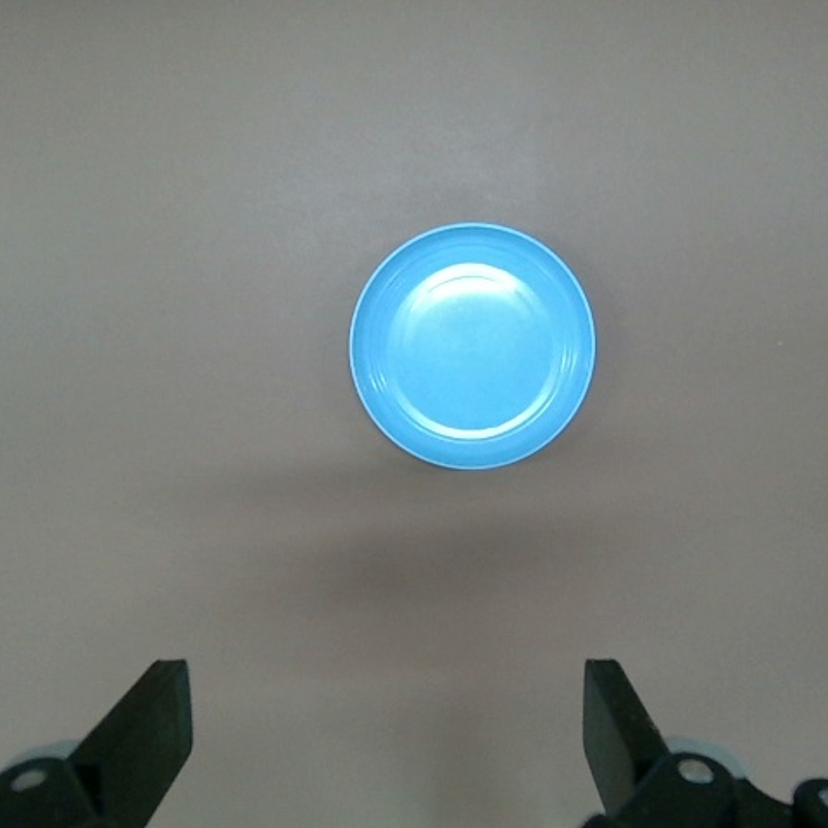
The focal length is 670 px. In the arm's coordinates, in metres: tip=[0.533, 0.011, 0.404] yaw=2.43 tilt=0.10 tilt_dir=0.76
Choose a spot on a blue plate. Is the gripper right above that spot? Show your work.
Blue plate: pixel (473, 328)
Going straight down, the gripper lands at: (424, 403)
Gap right in the picture ≈ 0.043 m
Gap up in the picture ≈ 0.061 m
Picture right, in the arm's axes = (cos(yaw), sin(yaw)) = (cos(2.43), sin(2.43)) = (-0.757, 0.653)
Picture up, in the arm's axes = (-sin(yaw), cos(yaw)) = (-0.653, -0.757)
Move = gap right · picture right + gap up · picture up = 0.043 · (-0.757, 0.653) + 0.061 · (-0.653, -0.757) = (-0.072, -0.018) m
New position = tip + move = (0.533, 0.011) + (-0.072, -0.018) = (0.461, -0.007) m
Length of the move = √((-0.072)² + (-0.018)²) = 0.074 m
Lined up (within 0.02 m)? 0.074 ≥ 0.02, so no
